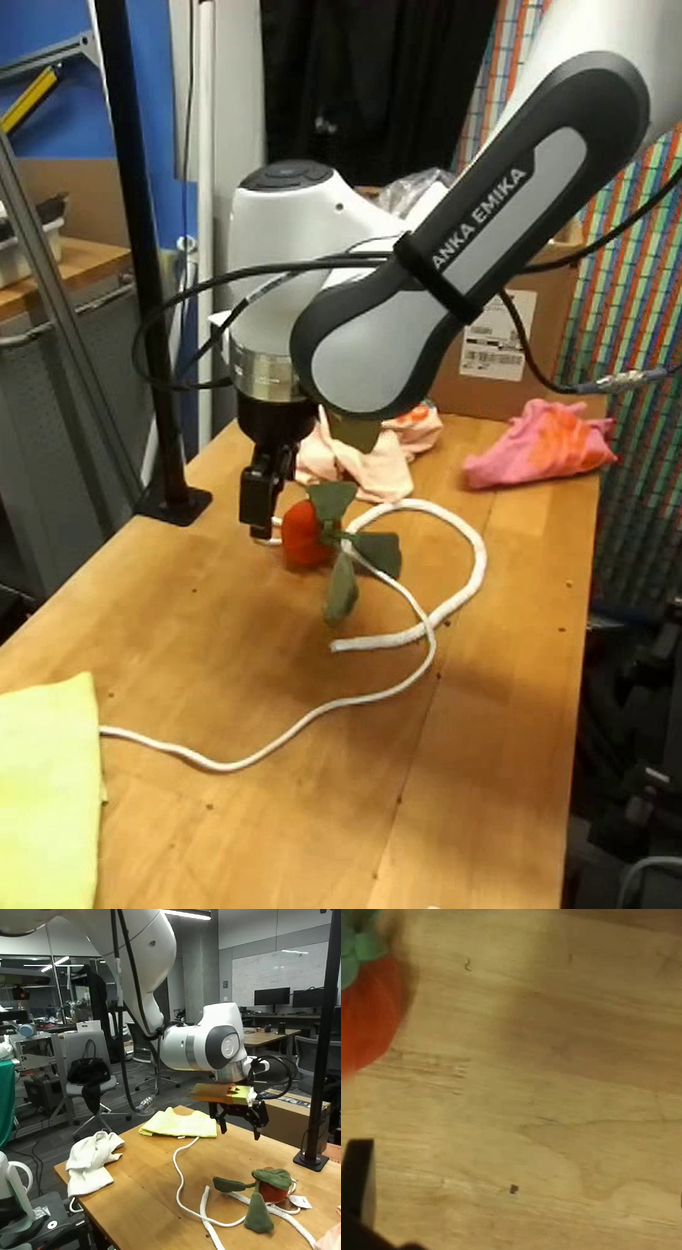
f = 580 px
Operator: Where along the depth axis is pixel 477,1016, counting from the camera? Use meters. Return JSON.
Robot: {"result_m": 0.295}
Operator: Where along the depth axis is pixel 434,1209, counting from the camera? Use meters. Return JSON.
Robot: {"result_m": 0.342}
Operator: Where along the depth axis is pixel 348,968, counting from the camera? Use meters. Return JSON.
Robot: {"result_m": 0.197}
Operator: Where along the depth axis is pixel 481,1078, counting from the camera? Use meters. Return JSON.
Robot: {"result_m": 0.308}
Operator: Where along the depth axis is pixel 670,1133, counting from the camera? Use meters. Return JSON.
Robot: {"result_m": 0.324}
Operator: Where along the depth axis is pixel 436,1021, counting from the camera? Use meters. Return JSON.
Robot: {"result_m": 0.295}
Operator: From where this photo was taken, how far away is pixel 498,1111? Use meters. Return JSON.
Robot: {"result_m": 0.317}
